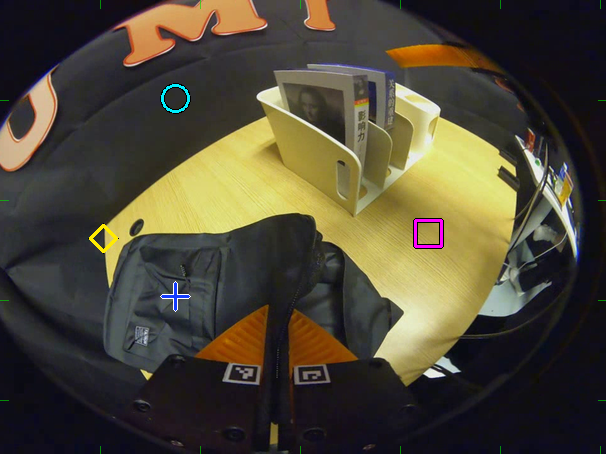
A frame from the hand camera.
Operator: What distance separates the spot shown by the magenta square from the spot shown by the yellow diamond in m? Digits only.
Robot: 0.831
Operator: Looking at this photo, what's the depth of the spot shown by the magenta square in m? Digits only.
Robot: 0.304
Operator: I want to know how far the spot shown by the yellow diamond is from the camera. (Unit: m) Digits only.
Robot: 0.394
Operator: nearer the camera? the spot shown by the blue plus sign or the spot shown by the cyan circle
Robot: spot shown by the blue plus sign
